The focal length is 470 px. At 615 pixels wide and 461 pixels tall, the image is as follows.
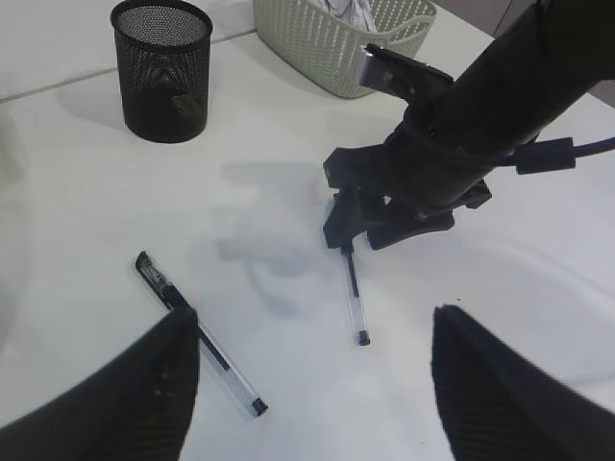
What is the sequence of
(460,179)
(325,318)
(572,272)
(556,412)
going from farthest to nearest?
(572,272), (325,318), (460,179), (556,412)

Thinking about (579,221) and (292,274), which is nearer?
(292,274)

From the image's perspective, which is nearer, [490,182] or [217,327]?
[217,327]

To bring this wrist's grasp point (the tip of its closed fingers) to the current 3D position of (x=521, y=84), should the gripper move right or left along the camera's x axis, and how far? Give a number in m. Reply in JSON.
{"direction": "right", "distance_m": 0.107}

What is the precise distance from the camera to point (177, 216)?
0.402m

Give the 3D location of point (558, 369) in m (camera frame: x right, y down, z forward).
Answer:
(0.198, 0.123, 0.378)

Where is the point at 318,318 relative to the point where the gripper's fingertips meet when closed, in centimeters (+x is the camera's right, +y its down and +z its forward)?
(0.5, 4.8, 24.4)

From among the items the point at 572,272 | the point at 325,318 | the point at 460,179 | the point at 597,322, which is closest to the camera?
the point at 460,179

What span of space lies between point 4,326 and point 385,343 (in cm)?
26.5

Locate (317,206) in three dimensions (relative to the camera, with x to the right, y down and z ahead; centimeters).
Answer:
(0.9, -0.7, 44.3)

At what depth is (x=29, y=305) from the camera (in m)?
0.326

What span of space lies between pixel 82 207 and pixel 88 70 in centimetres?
19.2

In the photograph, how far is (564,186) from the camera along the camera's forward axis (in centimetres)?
54.1

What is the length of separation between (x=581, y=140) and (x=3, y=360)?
25.92 inches

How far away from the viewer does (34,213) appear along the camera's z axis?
37.5cm

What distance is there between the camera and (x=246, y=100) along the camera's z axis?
528mm

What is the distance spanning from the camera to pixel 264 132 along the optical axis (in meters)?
0.499

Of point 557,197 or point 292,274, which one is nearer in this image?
point 292,274

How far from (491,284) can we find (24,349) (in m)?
0.365

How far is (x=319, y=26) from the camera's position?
0.514 metres

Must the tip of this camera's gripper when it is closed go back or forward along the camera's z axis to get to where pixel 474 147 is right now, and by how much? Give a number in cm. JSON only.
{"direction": "forward", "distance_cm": 15.8}

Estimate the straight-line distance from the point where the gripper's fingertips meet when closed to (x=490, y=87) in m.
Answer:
0.196

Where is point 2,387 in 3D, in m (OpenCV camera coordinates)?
(-0.186, 0.105, 0.289)

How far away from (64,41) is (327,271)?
393 mm

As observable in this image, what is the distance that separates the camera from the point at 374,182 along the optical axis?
322 mm

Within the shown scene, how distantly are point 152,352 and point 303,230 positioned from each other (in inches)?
12.91

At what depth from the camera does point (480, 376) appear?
0.297 ft
